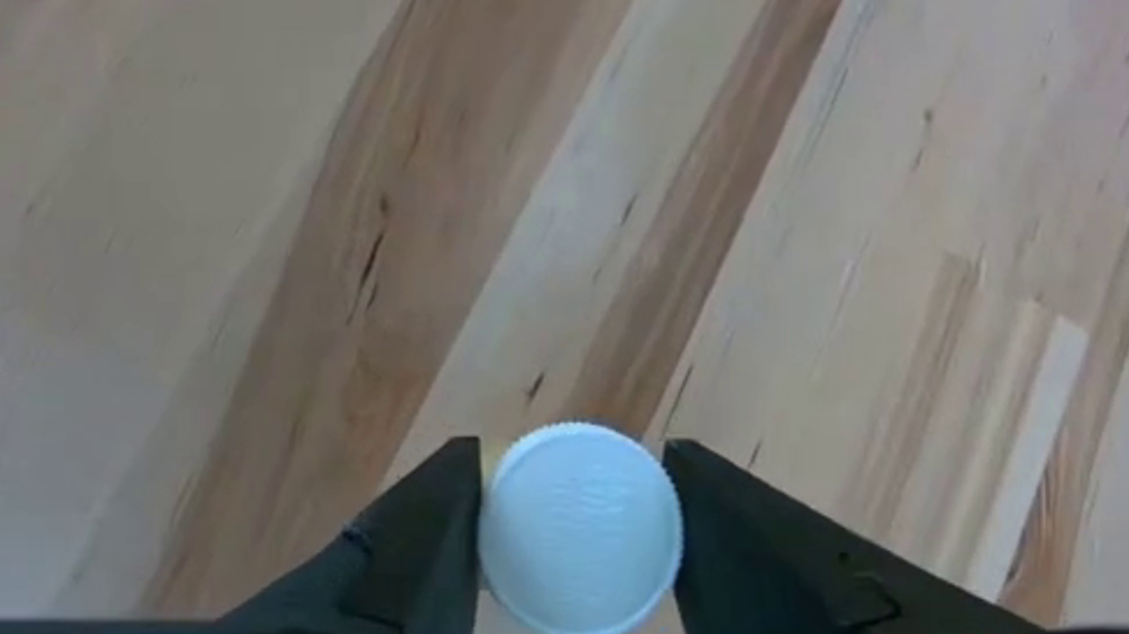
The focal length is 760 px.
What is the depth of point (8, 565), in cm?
14.0
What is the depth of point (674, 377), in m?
0.16
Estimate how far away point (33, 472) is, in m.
0.14
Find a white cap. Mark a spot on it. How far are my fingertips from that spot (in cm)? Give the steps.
Where the fingertips would meet: at (585, 477), depth: about 11.0 cm
White cap: at (581, 516), depth: about 9.2 cm
Forward = object depth - fingertip depth = 9.2 - 11.0 = -1.8 cm
Right of the fingertips: about -0.2 cm
Down from the fingertips: about 0.2 cm
Straight-line distance = sqrt(forward^2 + right^2 + down^2) = sqrt((-1.8)^2 + (-0.2)^2 + 0.2^2) = 1.8 cm
